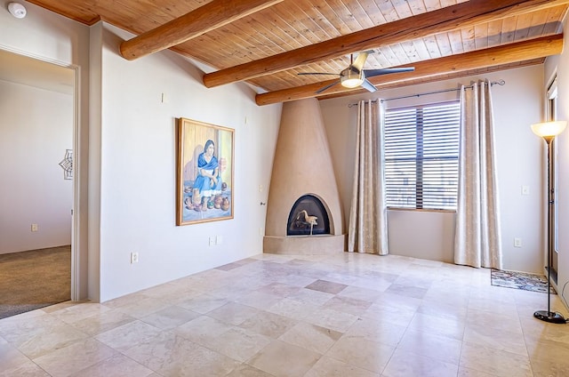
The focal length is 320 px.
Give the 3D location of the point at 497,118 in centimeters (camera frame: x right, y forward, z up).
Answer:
(297, 445, 97)

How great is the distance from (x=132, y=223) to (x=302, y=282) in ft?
6.65

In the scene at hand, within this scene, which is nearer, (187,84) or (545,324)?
(545,324)

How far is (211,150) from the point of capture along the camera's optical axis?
4.25 meters

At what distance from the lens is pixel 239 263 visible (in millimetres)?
4652

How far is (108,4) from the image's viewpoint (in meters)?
2.82

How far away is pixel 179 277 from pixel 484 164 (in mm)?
4348

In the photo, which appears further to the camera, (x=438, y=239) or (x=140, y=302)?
(x=438, y=239)

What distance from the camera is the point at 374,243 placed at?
17.6 feet

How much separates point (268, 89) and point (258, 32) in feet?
6.63

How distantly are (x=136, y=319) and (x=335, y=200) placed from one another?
367 centimetres

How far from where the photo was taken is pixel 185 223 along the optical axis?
3.95 metres

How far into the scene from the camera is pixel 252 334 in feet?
8.13

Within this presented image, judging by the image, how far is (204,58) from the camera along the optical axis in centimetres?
406

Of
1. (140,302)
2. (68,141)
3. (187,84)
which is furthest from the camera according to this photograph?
(68,141)

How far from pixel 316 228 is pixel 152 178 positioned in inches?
117

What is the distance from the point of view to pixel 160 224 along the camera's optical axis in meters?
3.69

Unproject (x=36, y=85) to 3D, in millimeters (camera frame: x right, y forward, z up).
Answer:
(-4165, 5363, 1727)

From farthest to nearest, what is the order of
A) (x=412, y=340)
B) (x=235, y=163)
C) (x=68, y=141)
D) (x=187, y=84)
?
1. (x=68, y=141)
2. (x=235, y=163)
3. (x=187, y=84)
4. (x=412, y=340)

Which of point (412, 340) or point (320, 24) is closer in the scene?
point (412, 340)

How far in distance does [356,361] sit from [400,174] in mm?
3787

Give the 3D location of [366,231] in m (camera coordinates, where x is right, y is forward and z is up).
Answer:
(1.40, 5.41, -0.73)

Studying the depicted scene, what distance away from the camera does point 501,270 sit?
434 centimetres
